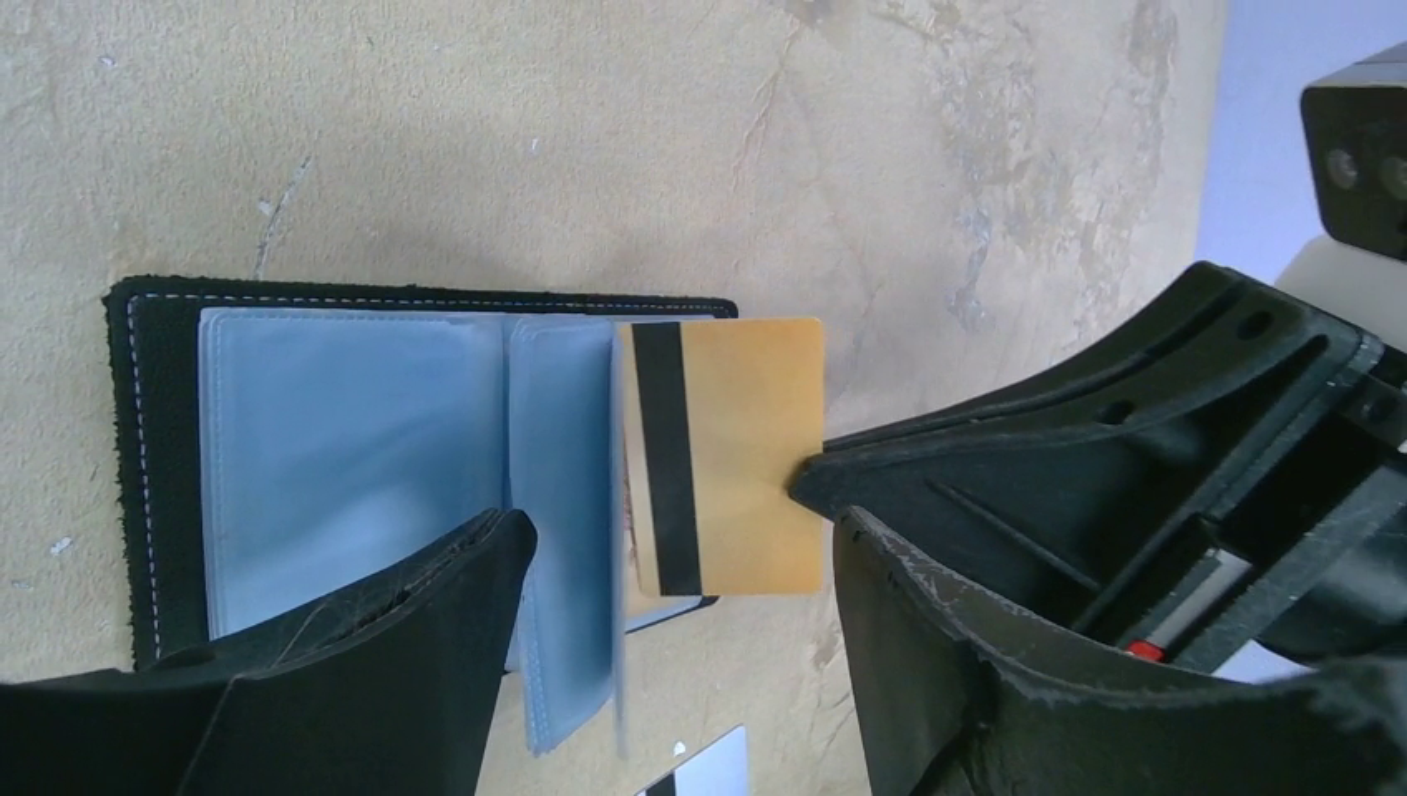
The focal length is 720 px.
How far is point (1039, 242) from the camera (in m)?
0.375
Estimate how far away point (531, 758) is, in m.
0.208
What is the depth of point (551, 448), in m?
0.182
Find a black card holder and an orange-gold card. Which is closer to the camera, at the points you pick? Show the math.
Black card holder: pixel (153, 302), depth ~ 13.2 cm
Orange-gold card: pixel (720, 377), depth ~ 18.2 cm
Compare the depths: 13.2 < 18.2
Answer: black card holder
